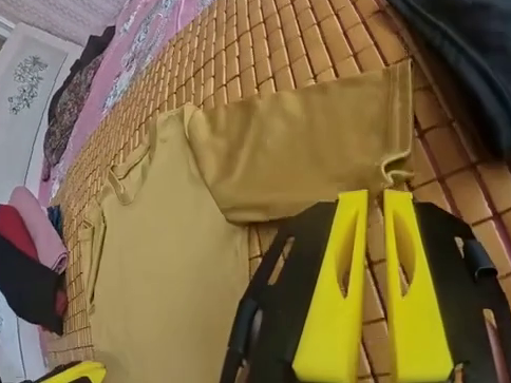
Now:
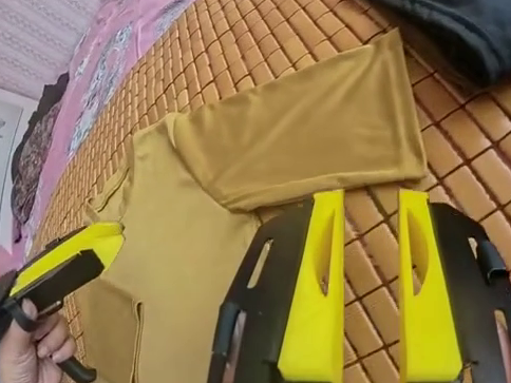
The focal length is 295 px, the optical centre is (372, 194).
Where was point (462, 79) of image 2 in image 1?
[479, 140]
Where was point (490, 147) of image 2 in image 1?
[491, 217]
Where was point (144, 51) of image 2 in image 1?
[183, 25]
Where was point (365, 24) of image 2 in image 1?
[394, 46]
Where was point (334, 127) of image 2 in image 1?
[339, 158]
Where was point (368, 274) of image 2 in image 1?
hidden
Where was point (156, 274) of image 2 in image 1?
[160, 256]
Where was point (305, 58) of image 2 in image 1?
[327, 72]
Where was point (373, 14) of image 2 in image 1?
[404, 35]
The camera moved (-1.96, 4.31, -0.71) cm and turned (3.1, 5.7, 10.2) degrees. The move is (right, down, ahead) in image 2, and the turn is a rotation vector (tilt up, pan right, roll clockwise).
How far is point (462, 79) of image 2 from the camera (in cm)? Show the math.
Same point in image 1: (479, 140)
Lens distortion: too large to triangulate
Depth by eye: about 19.7 cm
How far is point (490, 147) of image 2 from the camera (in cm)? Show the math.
Same point in image 1: (491, 217)
Lens distortion: too large to triangulate
Depth by eye: about 18.2 cm
